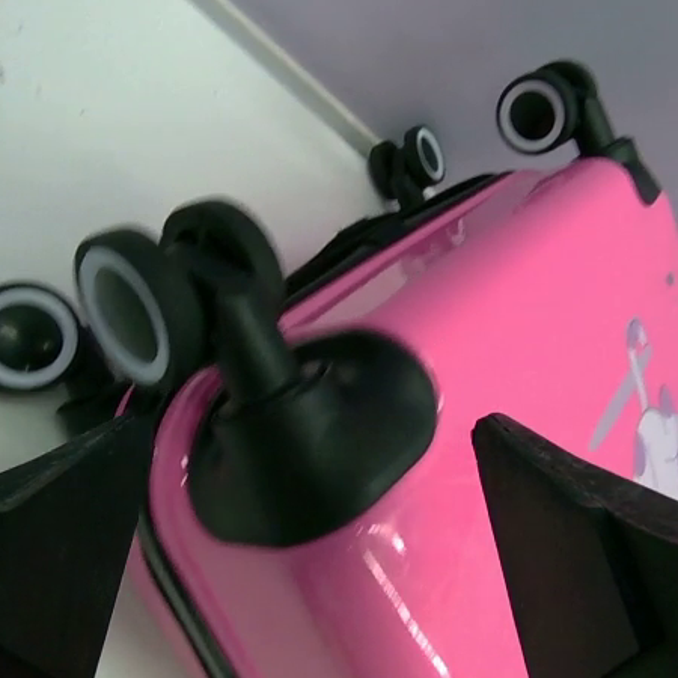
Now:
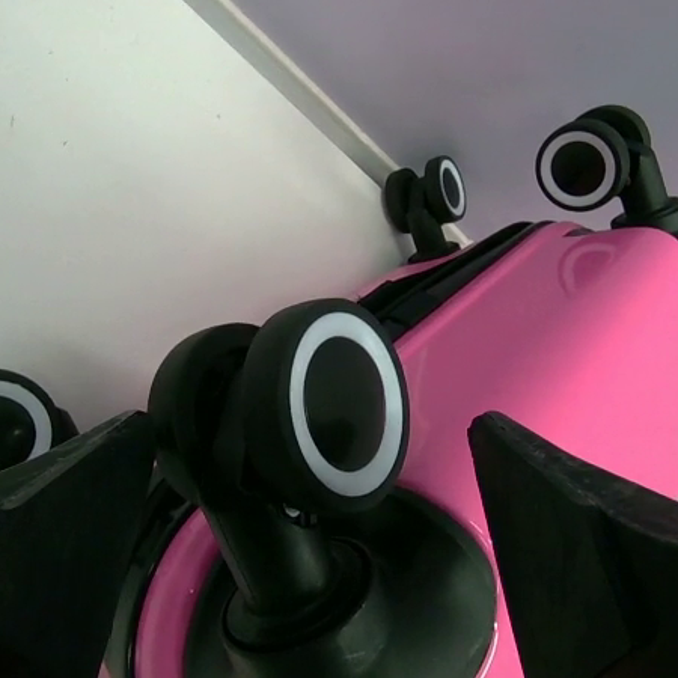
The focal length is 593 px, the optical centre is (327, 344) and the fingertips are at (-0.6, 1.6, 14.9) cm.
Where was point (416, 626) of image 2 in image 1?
[366, 412]
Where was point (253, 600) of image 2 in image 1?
[240, 399]
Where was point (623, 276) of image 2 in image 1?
[567, 195]
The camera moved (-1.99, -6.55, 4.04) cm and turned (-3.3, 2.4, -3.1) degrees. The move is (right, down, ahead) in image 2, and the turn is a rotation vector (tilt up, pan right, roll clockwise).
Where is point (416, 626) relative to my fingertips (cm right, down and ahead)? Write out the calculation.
Match in image 1: (366, 412)
Lens distortion: small
Without the rotation = (366, 412) rotated by (3.3, -2.4, 3.1) degrees = (338, 379)
Shift in y = 379 - 626 = -247 px
Pixels from centre = 379 - 344 = 35 px
Depth = (focal length × move down - pixels from centre × move ahead) / shift = (593 × (-6.55) - 35 × 4.04) / (-247) = (-3884.15 - 141.4) / (-247) = -4025.55 / (-247) = 16.3 cm
Right of the camera ≈ 2.5 cm
Down from the camera ≈ 7.9 cm
From the fingertips = (right, down, depth) - fingertips = (2.5, 7.9, 16.3) - (-0.6, 1.6, 14.9) = (3.1, 6.3, 1.4) cm
Between the fingers? no
